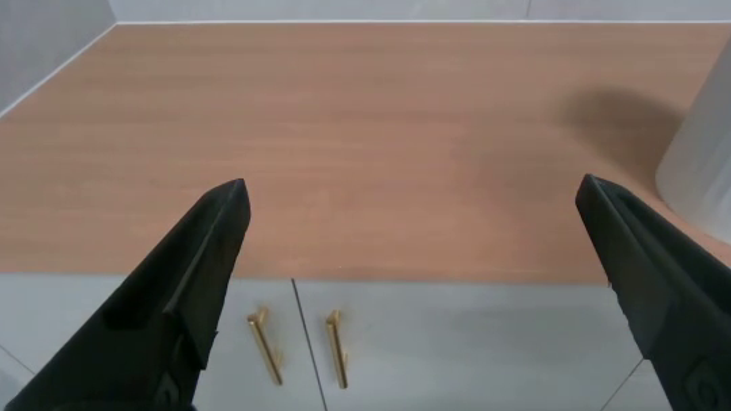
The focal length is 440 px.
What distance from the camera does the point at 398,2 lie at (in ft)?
2.728

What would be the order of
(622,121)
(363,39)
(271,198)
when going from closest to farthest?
1. (271,198)
2. (622,121)
3. (363,39)

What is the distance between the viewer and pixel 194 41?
818 mm

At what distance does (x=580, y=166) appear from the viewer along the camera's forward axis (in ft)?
1.653

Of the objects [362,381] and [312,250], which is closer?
[312,250]

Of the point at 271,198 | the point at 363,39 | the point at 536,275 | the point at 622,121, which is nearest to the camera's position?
the point at 536,275

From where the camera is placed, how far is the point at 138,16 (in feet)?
2.908

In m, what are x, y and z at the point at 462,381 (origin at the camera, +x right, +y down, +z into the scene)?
(0.135, 0.244, 0.599)

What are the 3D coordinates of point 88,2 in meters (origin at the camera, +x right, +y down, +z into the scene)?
(-0.491, -0.362, 0.803)

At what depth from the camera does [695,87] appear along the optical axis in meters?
0.644

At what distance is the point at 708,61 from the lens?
0.709m

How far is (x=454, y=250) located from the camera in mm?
413

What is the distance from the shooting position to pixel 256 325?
18.57 inches

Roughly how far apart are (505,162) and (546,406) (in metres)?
0.396

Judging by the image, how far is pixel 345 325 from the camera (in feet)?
1.638

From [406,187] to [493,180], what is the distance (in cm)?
9.8

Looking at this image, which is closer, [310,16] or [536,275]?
[536,275]

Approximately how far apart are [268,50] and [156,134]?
0.924 ft

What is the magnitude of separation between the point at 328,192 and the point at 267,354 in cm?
19.7

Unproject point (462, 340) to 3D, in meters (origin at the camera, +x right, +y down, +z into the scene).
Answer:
(0.115, 0.159, 0.512)

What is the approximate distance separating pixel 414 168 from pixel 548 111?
23.5 cm

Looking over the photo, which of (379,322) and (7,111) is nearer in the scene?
(379,322)

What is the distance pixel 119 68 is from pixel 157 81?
9.7cm
